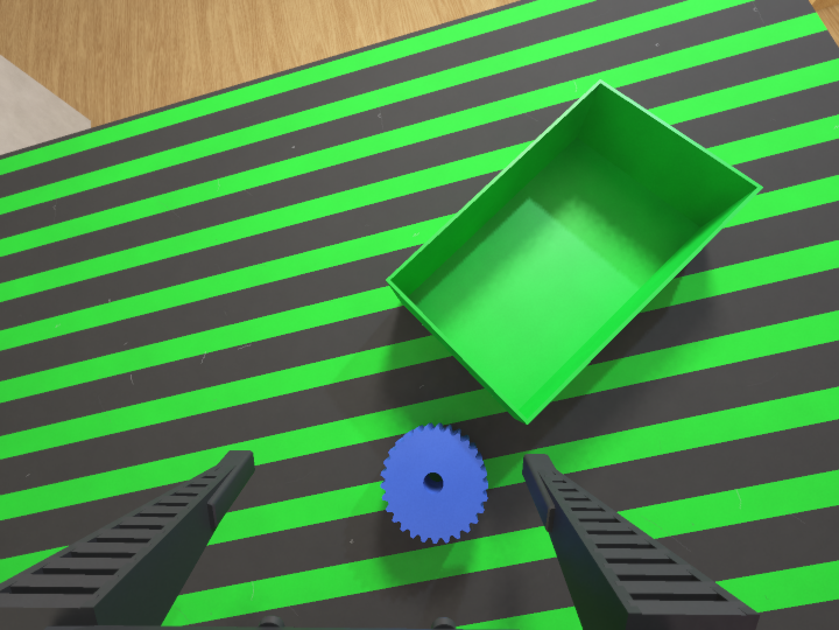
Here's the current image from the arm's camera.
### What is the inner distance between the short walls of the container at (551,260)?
5.7 inches

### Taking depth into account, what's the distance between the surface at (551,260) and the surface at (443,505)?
5.5 inches

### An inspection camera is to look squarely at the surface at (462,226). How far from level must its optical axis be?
0 degrees

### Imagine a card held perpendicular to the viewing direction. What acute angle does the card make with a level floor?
14 degrees

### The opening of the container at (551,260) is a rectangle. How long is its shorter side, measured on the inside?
3.4 inches

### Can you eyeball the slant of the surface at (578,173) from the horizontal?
0 degrees

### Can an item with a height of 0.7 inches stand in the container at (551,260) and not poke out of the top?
Yes

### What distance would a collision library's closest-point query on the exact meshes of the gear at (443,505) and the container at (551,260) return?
0.9 inches

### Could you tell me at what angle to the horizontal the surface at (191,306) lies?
0 degrees

